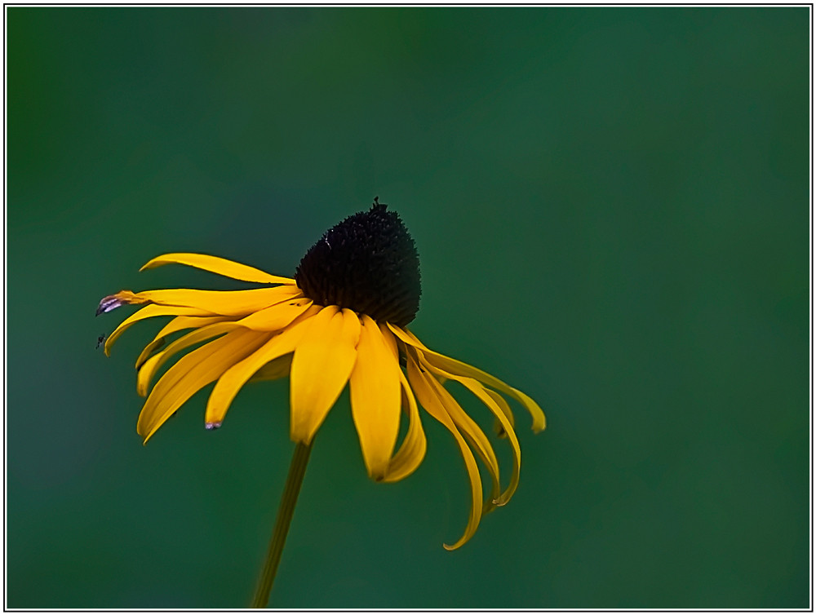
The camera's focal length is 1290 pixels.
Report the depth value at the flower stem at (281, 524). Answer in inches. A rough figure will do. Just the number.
7
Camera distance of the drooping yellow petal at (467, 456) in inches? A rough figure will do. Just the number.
7
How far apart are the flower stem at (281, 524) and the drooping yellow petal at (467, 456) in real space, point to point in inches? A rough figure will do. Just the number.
1
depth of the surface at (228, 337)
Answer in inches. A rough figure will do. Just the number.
7
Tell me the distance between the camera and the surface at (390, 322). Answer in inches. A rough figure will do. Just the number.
8
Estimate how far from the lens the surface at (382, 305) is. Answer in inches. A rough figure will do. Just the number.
8
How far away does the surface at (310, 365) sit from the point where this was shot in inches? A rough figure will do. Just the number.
7
